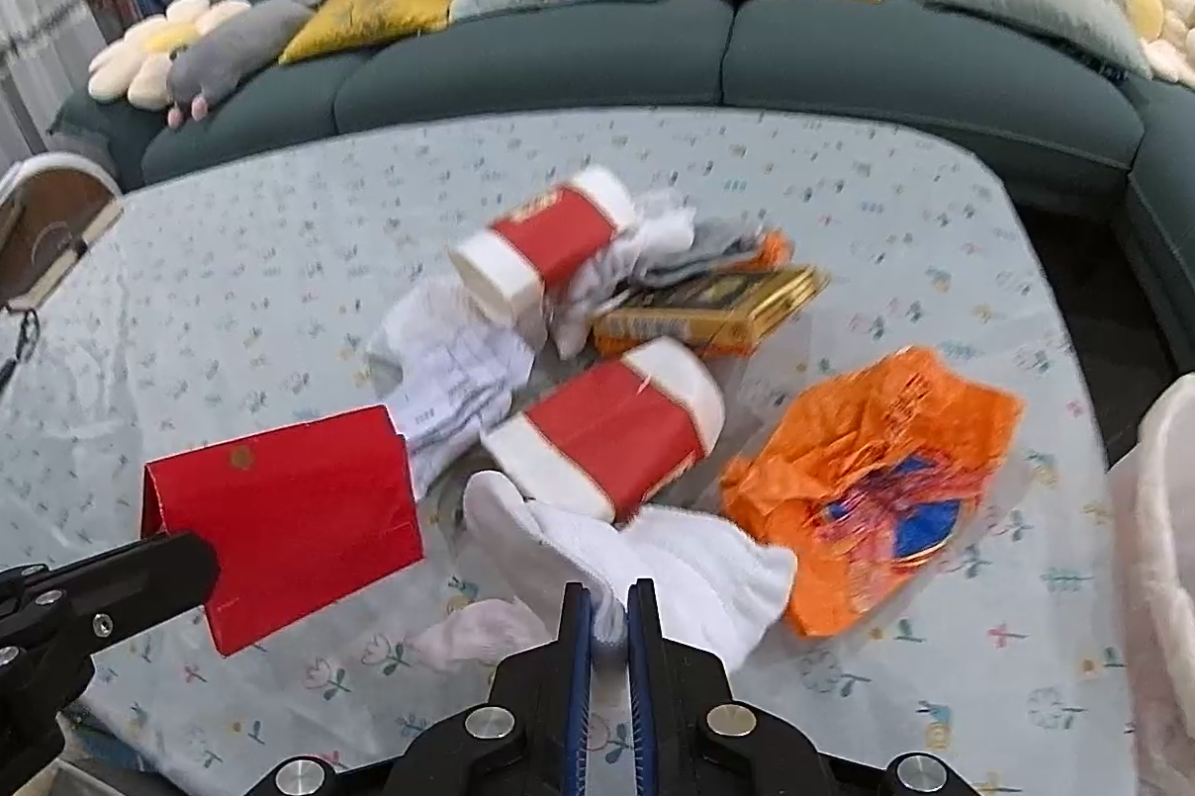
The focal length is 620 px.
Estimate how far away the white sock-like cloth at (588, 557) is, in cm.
16.8
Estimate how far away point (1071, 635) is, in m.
0.191
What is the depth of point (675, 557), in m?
0.157
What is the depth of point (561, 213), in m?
0.277
